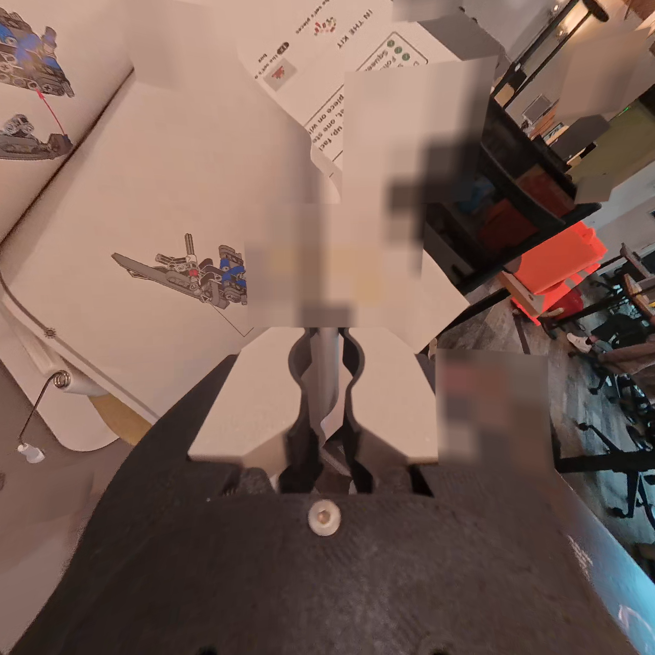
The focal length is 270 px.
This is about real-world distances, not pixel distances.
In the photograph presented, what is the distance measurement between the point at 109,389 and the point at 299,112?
0.683 ft

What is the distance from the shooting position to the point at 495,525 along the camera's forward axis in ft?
0.170

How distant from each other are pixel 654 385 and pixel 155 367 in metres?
3.850

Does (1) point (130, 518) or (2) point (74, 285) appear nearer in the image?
(1) point (130, 518)

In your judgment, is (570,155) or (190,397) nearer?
(190,397)

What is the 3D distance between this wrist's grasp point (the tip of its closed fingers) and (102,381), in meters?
0.146

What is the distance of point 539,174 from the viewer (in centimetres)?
70.0

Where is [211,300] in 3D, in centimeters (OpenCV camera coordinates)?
(-6.8, -1.6, 16.2)

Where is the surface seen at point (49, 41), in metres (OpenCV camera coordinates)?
(-0.143, -0.148, 0.142)

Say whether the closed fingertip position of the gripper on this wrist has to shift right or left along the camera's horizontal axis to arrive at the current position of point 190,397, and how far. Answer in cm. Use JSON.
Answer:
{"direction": "left", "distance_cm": 3.9}

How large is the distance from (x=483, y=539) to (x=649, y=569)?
3.206m

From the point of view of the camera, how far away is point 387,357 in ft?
0.307

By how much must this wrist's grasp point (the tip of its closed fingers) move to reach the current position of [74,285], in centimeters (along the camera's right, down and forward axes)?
(-15.1, -1.0, 1.1)

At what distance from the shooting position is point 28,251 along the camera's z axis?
0.165m

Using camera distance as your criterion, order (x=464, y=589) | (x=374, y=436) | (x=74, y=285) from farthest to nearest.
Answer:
(x=74, y=285) > (x=374, y=436) > (x=464, y=589)

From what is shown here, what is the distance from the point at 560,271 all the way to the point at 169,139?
1.475 meters

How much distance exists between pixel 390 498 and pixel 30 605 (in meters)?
0.366

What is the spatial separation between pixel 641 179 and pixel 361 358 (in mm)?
7180

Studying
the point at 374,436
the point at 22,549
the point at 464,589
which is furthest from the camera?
the point at 22,549

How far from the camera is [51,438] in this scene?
0.905 feet

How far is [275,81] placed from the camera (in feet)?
0.576

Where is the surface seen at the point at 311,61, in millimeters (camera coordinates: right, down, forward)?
(-10, -168, 174)

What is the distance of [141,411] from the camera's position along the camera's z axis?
16.8cm

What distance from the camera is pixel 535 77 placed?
11.283ft

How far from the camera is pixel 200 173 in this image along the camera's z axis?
6.36 inches

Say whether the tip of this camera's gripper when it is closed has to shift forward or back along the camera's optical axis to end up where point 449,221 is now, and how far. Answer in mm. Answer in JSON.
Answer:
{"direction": "forward", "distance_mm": 770}

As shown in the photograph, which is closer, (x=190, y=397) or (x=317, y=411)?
(x=190, y=397)
